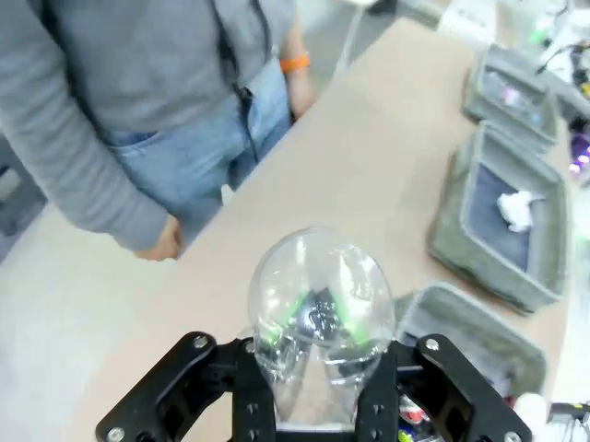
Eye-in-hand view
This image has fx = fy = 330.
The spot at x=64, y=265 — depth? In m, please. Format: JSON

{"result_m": 1.151}

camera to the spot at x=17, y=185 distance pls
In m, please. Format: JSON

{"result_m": 1.167}

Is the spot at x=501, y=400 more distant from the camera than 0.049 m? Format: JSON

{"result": true}

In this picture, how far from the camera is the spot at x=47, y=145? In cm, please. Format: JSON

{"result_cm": 25.3}

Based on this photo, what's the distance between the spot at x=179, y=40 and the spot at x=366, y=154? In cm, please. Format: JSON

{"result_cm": 33.6}

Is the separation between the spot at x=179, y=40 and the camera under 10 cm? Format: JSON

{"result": false}

